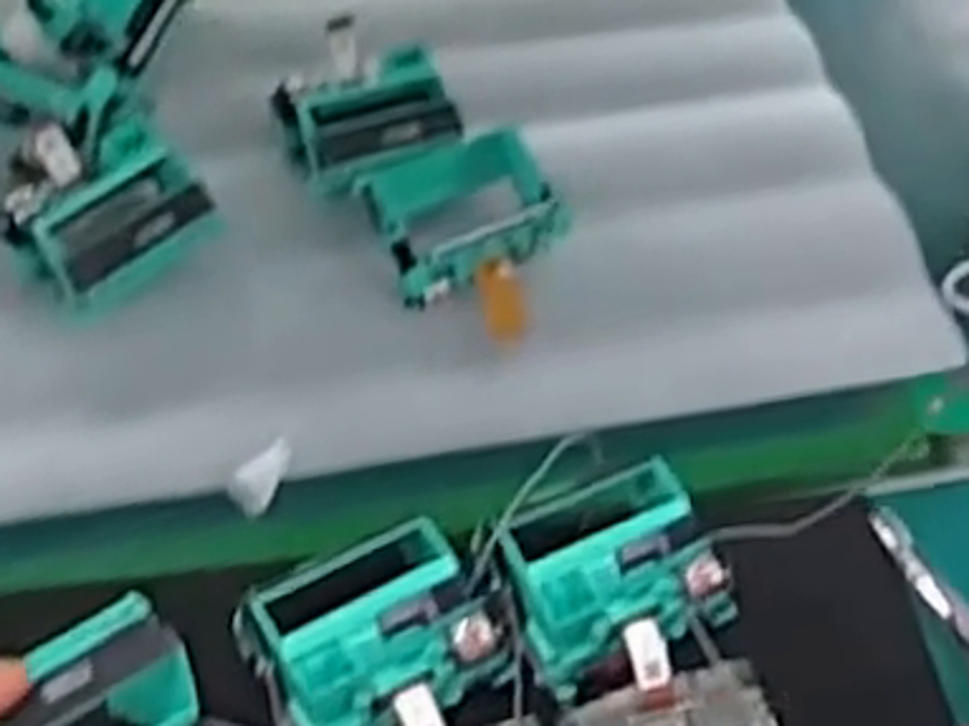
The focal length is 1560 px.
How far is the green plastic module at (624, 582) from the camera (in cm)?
51.6
